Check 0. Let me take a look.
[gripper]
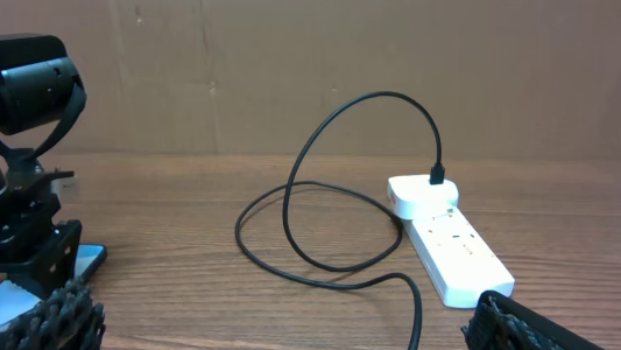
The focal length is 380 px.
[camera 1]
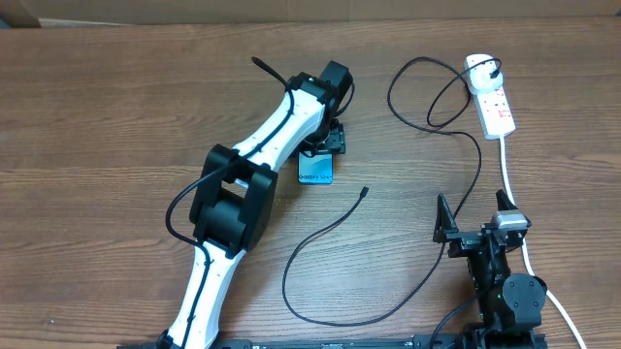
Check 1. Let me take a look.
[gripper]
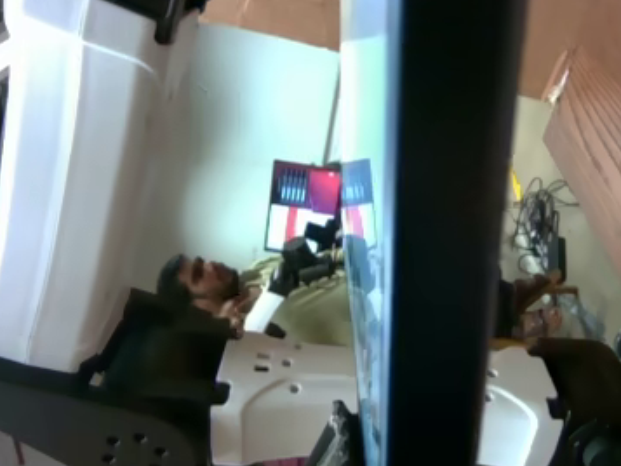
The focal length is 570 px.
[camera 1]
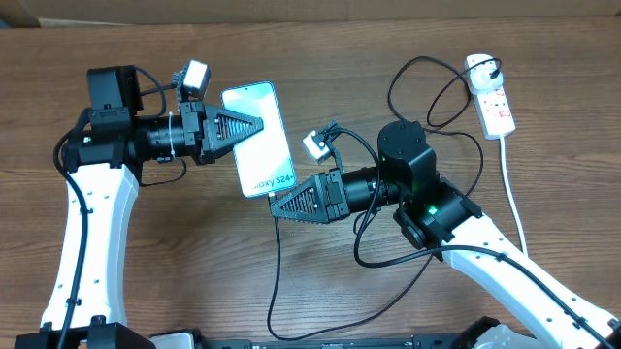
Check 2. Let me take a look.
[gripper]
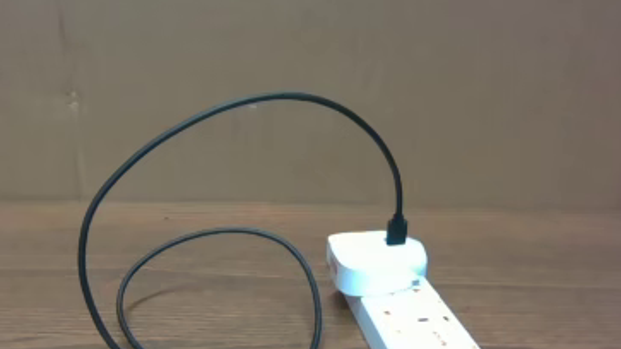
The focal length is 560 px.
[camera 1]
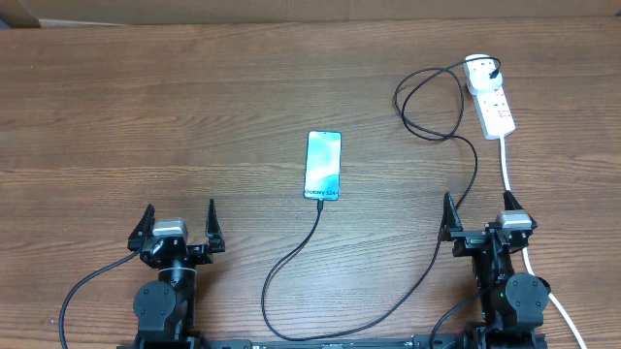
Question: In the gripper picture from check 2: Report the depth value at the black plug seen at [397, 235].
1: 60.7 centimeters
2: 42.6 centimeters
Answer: 2

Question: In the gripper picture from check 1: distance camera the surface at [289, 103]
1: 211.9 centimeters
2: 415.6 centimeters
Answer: 2

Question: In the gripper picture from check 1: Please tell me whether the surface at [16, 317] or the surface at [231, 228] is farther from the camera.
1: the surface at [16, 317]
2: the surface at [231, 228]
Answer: 2

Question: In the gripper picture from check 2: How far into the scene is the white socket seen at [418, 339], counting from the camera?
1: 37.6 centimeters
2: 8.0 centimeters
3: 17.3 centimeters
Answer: 1

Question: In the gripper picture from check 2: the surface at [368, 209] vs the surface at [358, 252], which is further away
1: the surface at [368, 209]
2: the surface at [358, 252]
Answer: 1

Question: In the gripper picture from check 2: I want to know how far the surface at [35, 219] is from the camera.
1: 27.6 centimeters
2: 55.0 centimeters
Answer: 2

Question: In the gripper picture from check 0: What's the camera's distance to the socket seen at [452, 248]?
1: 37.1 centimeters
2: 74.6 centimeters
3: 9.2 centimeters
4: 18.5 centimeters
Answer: 1

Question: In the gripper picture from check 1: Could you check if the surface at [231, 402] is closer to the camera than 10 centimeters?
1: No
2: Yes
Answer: 1

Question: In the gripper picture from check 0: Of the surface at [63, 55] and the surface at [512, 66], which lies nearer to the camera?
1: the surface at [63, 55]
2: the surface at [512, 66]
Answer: 1

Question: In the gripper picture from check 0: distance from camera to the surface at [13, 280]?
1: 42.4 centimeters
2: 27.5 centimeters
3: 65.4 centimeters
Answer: 2

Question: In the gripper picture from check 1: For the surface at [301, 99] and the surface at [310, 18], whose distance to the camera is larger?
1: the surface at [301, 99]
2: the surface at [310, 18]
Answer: 1

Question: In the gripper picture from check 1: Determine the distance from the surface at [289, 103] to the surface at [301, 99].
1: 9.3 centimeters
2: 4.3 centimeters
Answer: 1

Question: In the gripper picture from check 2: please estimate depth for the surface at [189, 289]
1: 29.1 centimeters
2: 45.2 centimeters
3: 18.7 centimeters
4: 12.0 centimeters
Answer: 2

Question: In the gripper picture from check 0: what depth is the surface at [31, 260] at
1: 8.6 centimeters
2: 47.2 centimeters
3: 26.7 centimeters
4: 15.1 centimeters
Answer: 3

